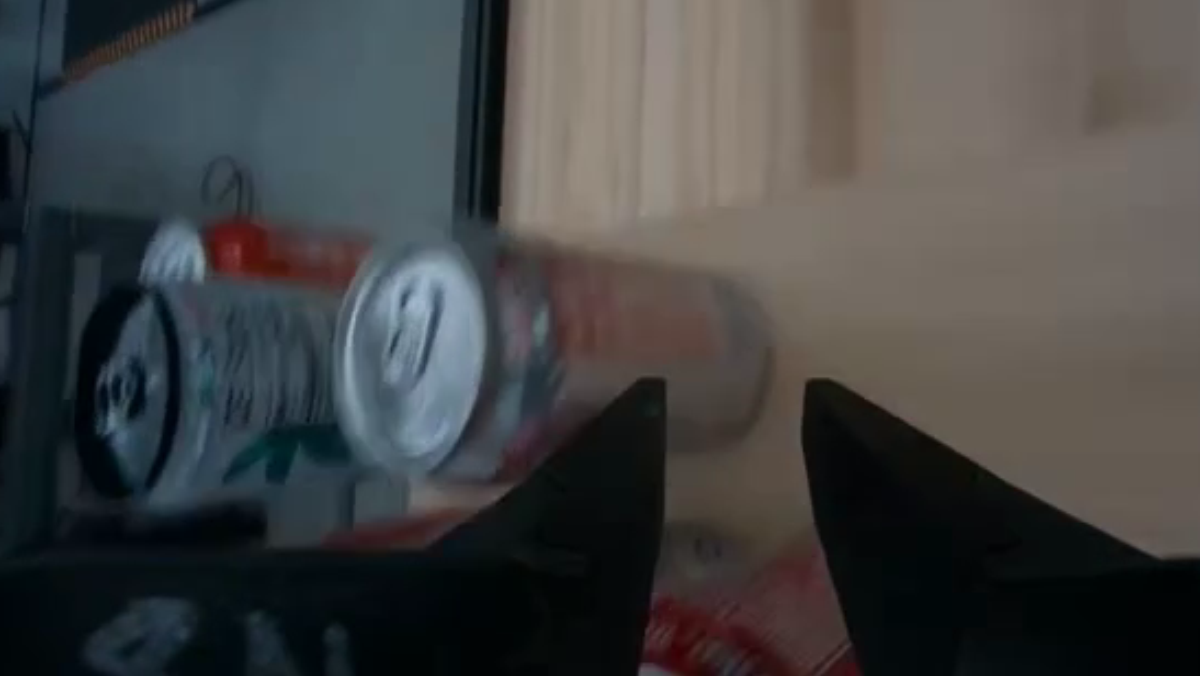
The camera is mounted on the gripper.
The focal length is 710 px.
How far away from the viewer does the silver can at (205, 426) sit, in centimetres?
14.8 centimetres or so.

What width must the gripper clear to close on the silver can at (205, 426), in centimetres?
6.2 centimetres

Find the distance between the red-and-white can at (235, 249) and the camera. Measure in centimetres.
22.1 centimetres, roughly.

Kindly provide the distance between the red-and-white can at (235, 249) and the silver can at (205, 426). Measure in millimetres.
93 millimetres

